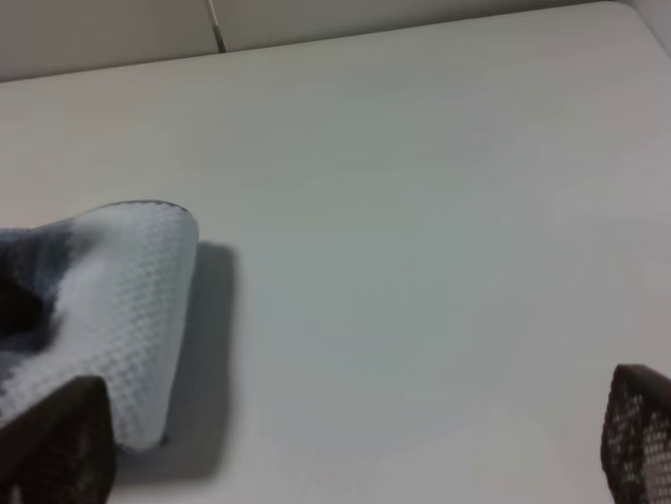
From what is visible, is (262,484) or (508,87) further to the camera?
(508,87)

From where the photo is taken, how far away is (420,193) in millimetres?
513

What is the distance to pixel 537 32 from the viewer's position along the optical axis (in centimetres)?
64.0

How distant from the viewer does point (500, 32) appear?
0.645m

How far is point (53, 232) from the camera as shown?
422mm

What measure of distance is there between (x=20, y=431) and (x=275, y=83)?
21.99 inches

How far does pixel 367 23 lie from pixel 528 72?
0.171m

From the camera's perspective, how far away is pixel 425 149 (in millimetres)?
546

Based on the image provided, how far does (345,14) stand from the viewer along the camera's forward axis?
0.650 m

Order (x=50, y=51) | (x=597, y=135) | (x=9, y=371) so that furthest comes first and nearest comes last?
(x=50, y=51) > (x=597, y=135) > (x=9, y=371)

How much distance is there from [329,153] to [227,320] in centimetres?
18.2

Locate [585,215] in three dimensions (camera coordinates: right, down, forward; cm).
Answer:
(18.6, -2.7, 48.3)

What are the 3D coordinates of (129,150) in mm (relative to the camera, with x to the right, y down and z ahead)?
(-182, -90, 577)

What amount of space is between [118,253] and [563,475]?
0.296 m

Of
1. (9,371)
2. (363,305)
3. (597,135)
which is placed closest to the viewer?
(9,371)

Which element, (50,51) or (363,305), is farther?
(50,51)

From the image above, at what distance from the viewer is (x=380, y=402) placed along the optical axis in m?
0.400

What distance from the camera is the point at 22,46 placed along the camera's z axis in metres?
0.639

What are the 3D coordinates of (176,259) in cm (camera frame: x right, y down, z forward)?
(-10.3, 0.5, 42.1)

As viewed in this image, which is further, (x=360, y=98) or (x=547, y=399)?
(x=360, y=98)

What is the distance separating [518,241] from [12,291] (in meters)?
0.338

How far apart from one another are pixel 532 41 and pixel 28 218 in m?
0.485

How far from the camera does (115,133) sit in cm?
59.4
